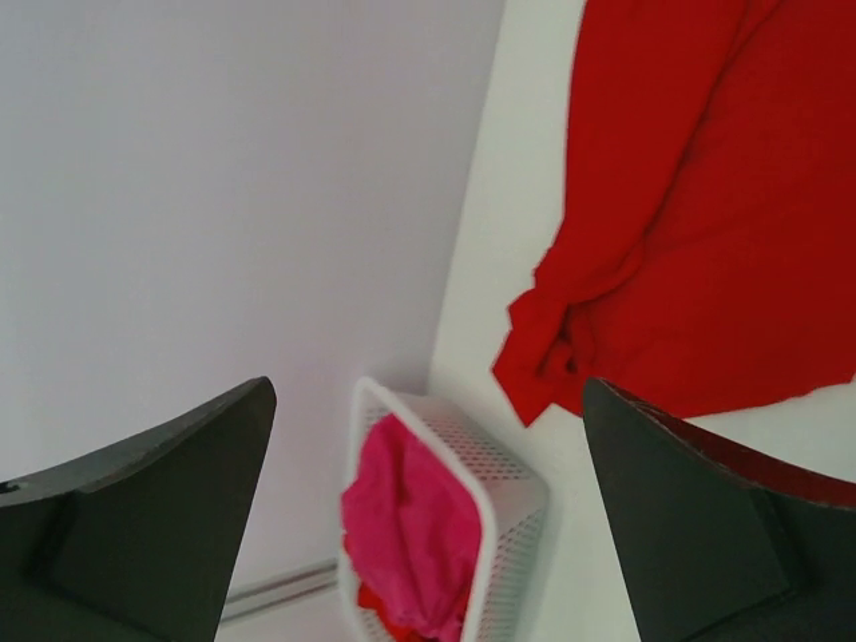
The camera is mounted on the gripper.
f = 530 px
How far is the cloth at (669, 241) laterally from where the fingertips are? Right: 17 cm.
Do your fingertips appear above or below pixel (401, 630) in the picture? Above.
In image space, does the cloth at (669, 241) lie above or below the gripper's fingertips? Above.
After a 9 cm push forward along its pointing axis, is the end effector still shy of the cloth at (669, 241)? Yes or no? Yes.
